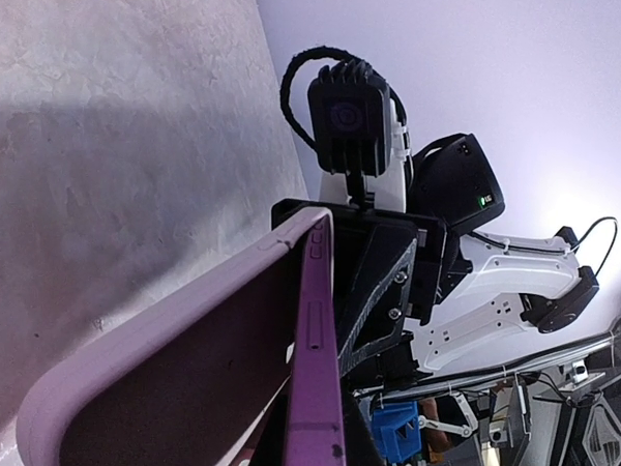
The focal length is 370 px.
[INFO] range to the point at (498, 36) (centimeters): 59.9
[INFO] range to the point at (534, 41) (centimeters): 58.6
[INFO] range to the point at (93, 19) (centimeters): 16.3
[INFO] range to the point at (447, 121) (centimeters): 66.7
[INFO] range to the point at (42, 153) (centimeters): 12.7
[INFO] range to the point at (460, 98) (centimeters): 65.0
